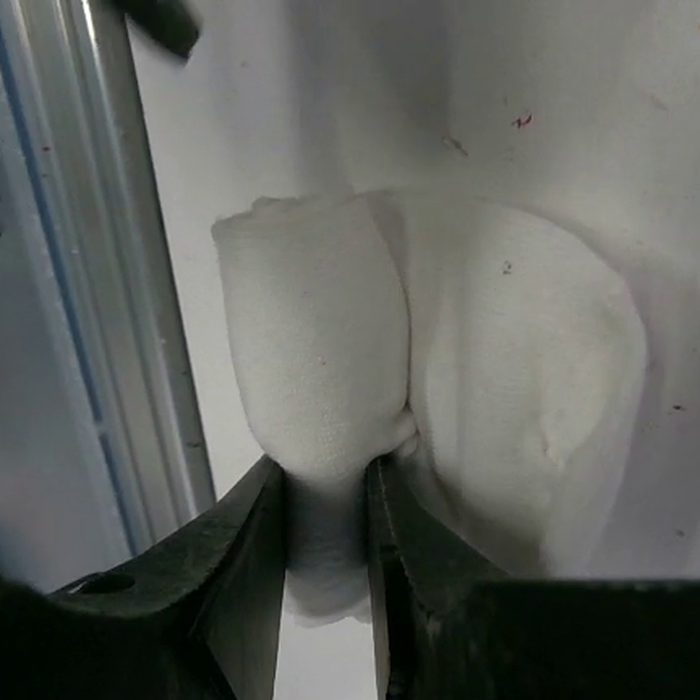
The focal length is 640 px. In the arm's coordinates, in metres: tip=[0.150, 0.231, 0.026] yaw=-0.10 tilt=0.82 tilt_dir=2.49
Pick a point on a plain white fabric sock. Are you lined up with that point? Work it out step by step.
Plain white fabric sock: pixel (315, 303)
Where the gripper would land if lowered straight down: (381, 433)
Offset right in the image: about 0.006 m (measured parallel to the ground, though from here the point appears left of the landing spot)
Offset up in the image: about 0.044 m
Image right, in the arm's axes = (cos(yaw), sin(yaw)) = (cos(-0.10), sin(-0.10)) = (0.995, -0.100)
Image up, in the arm's axes = (-sin(yaw), cos(yaw)) = (0.100, 0.995)
Move = offset right * image right + offset up * image up = 0.006 * (0.995, -0.100) + 0.044 * (0.100, 0.995) = (0.010, 0.043) m
New position = tip + move = (0.150, 0.231) + (0.010, 0.043) = (0.160, 0.274) m
Length of the move = sqrt(0.010^2 + 0.043^2) = 0.044 m
Lined up (within 0.02 m)? 0.044 >= 0.02, so no
